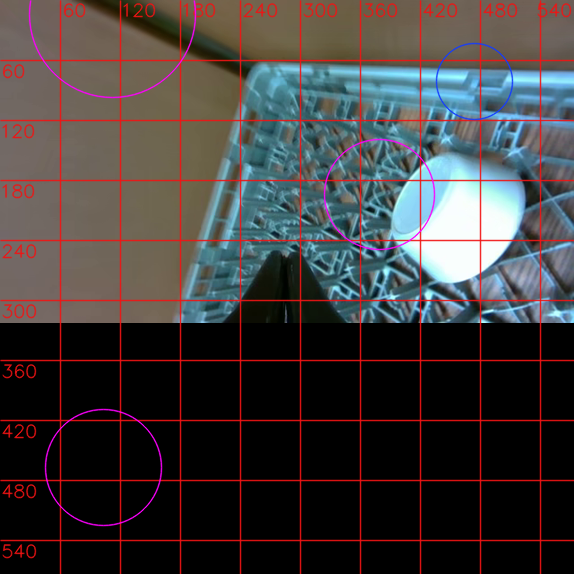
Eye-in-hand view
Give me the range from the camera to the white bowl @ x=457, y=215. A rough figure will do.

22cm.

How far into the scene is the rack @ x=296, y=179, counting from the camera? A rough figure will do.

49cm.

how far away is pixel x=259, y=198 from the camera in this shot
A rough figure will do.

53cm.

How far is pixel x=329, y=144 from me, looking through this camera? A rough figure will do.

44cm.

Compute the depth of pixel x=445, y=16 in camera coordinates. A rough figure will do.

23cm.

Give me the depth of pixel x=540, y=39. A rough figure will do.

22cm.

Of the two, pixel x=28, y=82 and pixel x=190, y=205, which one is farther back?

Pixel x=190, y=205.

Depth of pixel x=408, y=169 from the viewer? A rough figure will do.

37cm.

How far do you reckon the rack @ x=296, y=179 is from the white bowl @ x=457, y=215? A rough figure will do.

29cm.

